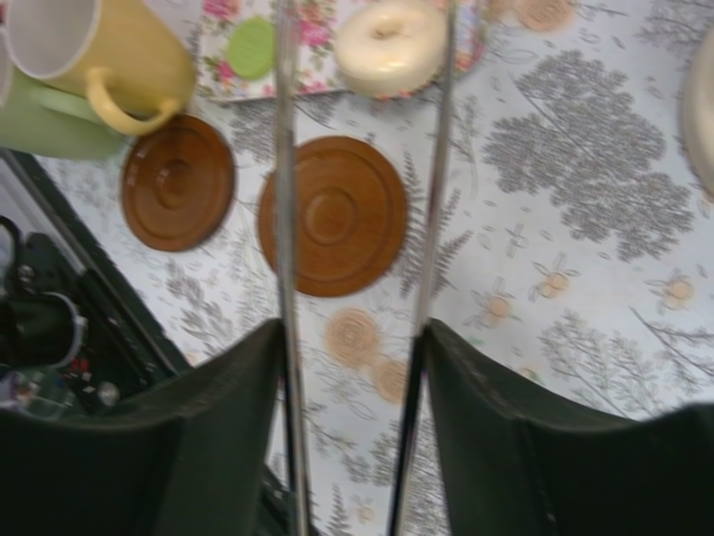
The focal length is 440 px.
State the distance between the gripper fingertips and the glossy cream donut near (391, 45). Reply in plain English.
Something like 17.7 centimeters.
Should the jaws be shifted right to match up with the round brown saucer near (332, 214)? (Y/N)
N
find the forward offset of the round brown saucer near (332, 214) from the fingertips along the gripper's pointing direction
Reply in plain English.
14.1 centimeters in the pointing direction.
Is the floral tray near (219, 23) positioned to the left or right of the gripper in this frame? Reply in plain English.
Easy: left.
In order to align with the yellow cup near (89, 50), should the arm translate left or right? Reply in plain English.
It's left for the yellow cup near (89, 50).
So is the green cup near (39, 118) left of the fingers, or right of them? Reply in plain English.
Confirmed: left.
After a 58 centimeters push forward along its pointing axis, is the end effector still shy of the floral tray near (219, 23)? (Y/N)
N
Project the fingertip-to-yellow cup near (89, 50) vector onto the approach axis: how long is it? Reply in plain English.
18.6 centimeters from the fingertips.
